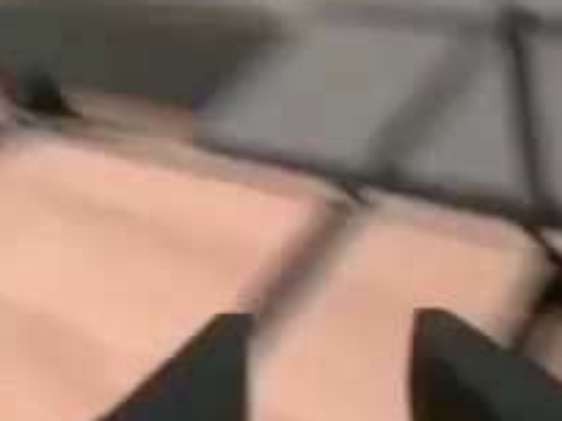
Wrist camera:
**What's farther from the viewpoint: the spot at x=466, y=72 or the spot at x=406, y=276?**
the spot at x=466, y=72

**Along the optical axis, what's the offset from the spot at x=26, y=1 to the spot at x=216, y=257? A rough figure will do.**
approx. -112in

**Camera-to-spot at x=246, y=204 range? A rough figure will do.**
approx. 20in

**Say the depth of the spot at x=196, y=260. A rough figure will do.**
approx. 19in

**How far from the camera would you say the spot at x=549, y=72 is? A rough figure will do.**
approx. 81in

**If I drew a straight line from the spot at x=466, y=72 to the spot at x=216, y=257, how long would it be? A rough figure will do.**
approx. 70in

